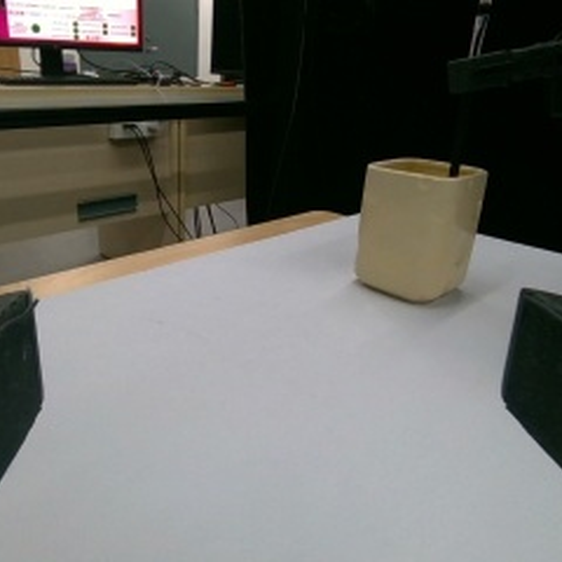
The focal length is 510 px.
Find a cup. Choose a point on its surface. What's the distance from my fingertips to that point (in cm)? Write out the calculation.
Where the fingertips would meet: pixel (259, 314), depth ≈ 11.4 cm
Cup: pixel (420, 204), depth ≈ 40.3 cm
Ahead = object depth − fingertip depth = 40.3 − 11.4 = 28.9 cm
Right of the fingertips ≈ 15.3 cm
Down from the fingertips ≈ -6.8 cm
Distance = √(ahead² + right² + down²) = √(28.9² + 15.3² + (-6.8)²) = 33.4 cm
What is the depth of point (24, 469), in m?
0.249
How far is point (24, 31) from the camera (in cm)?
161.6
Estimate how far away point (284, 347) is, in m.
0.365
